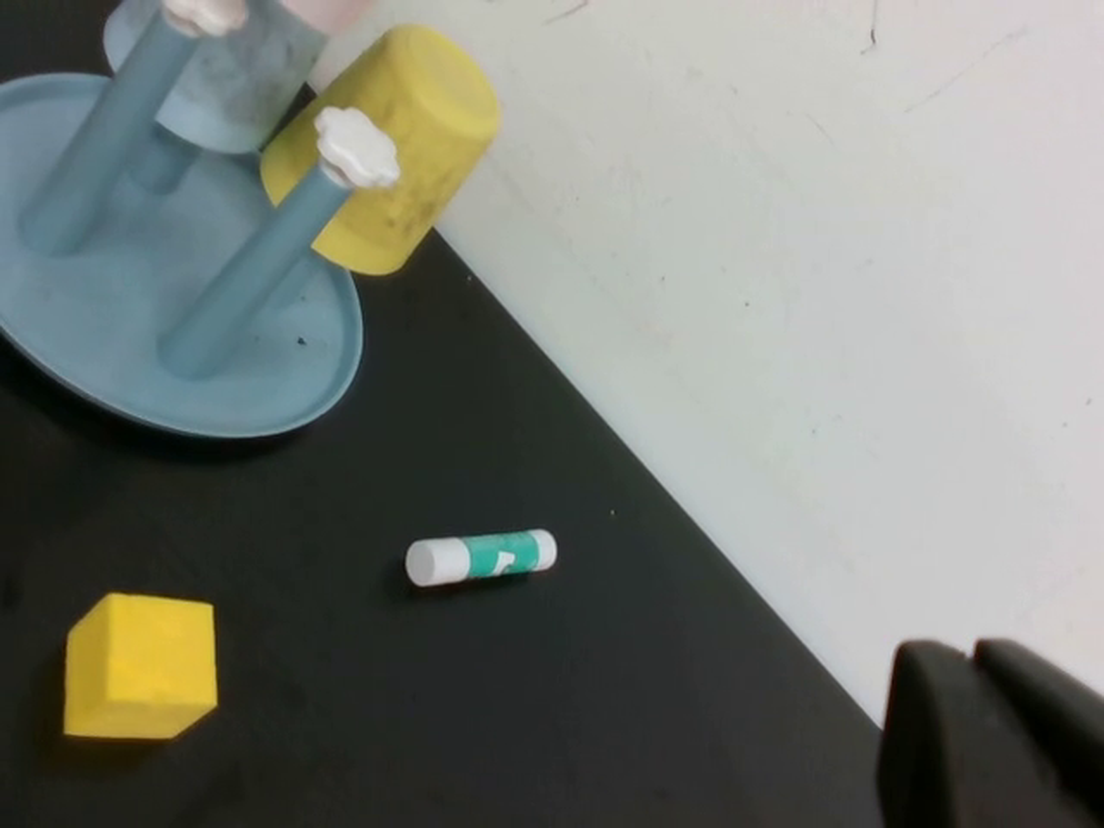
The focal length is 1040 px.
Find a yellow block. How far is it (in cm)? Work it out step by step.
Position in the image: (140, 654)
Opposite edges: (66, 664), (214, 669)
Apparent size = sqrt((214 - 66)^2 + (669 - 664)^2) = 148 px
Actual size ≈ 4.5 cm
Distance = focal length * actual size / apparent size = 1040 * 4.5 / 148 = 31.6 cm
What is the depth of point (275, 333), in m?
0.449
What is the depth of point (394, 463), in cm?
46.7
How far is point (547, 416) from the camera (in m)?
0.564
